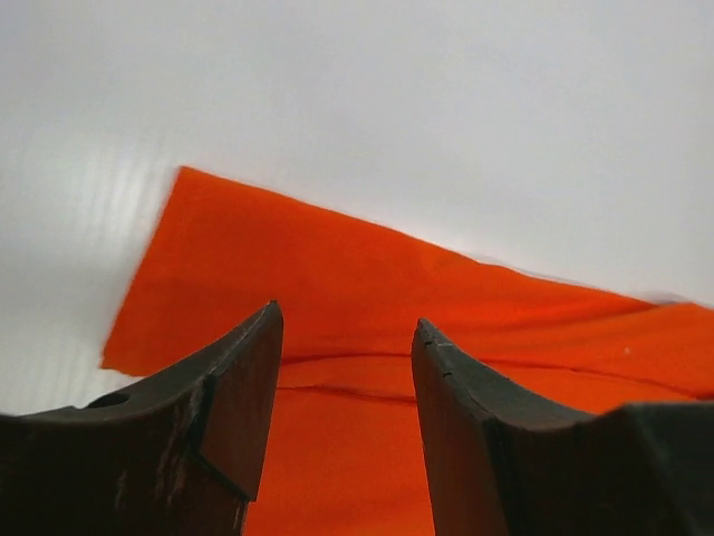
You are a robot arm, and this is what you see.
Counting only the direction the gripper points, the orange fabric at 234,246 is ahead of the jaw tips by 6.5 centimetres.
The left/right displacement of the orange fabric at 234,246 relative to the tool tip is 5.4 centimetres left.
